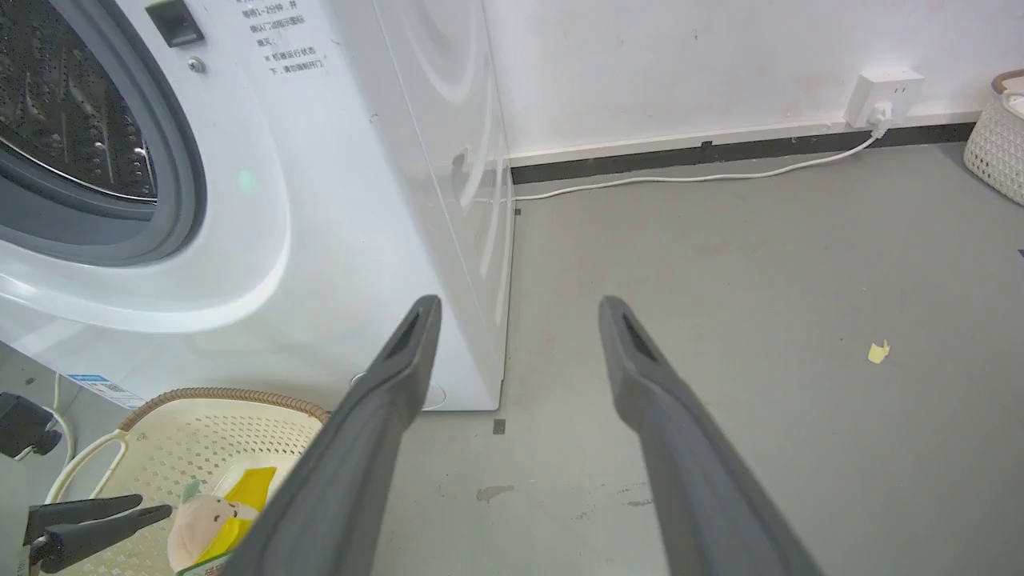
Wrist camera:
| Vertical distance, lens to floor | 20 inches |
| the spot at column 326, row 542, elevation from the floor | 18 inches |
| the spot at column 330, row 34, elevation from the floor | 18 inches |
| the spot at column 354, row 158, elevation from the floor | 16 inches |
